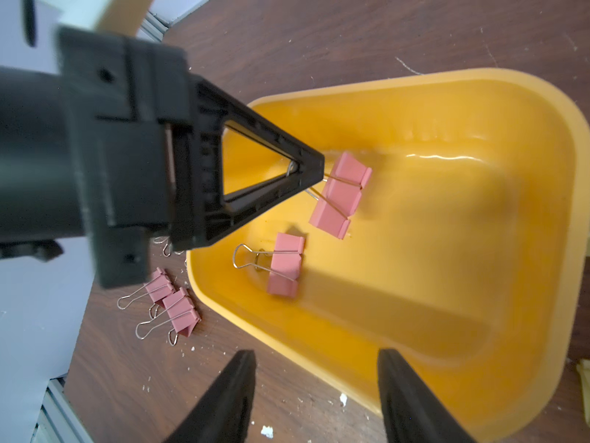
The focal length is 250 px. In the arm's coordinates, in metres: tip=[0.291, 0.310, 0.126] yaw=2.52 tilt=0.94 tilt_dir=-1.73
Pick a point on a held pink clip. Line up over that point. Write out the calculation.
Held pink clip: at (340, 196)
Going straight down, the gripper lands at: (371, 346)
Gap right in the picture ~ -0.007 m
Gap up in the picture ~ 0.092 m
Picture right, in the arm's axes = (cos(yaw), sin(yaw)) = (cos(2.52), sin(2.52)) = (-0.813, 0.582)
Picture up, in the arm's axes = (-sin(yaw), cos(yaw)) = (-0.582, -0.813)
Move = gap right * picture right + gap up * picture up = -0.007 * (-0.813, 0.582) + 0.092 * (-0.582, -0.813) = (-0.048, -0.079) m
Target = tip + move = (0.291, 0.310) + (-0.048, -0.079) = (0.243, 0.231) m
Length of the move = sqrt((-0.048)**2 + (-0.079)**2) = 0.092 m
Already lined up (within 0.02 m)? 0.092 >= 0.02, so no
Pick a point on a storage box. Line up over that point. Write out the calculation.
Storage box: at (587, 153)
Going straight down, the gripper lands at: (371, 346)
Gap right in the picture ~ 0.108 m
Gap up in the picture ~ 0.075 m
Picture right, in the arm's axes = (cos(yaw), sin(yaw)) = (cos(2.52), sin(2.52)) = (-0.813, 0.582)
Picture up, in the arm's axes = (-sin(yaw), cos(yaw)) = (-0.582, -0.813)
Move = gap right * picture right + gap up * picture up = 0.108 * (-0.813, 0.582) + 0.075 * (-0.582, -0.813) = (-0.131, 0.002) m
Target = tip + move = (0.291, 0.310) + (-0.131, 0.002) = (0.160, 0.312) m
Length of the move = sqrt((-0.131)**2 + 0.002**2) = 0.131 m
Already lined up (within 0.02 m)? 0.131 >= 0.02, so no
